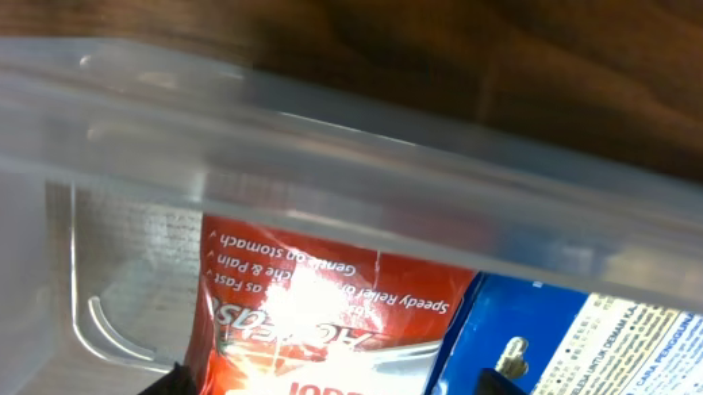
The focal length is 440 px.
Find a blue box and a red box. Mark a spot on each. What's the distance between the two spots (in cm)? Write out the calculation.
Blue box: at (610, 379), depth ≈ 13.5 cm
Red box: at (314, 353), depth ≈ 11.0 cm
Offset across the image ≈ 9.2 cm
Depth offset = 13.5 - 11.0 = 2.5 cm
Straight-line distance = √(offset across the image² + depth offset²) = √(9.2² + 2.5²) = 9.5 cm
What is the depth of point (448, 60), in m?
0.12
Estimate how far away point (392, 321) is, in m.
0.11
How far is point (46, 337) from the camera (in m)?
0.15
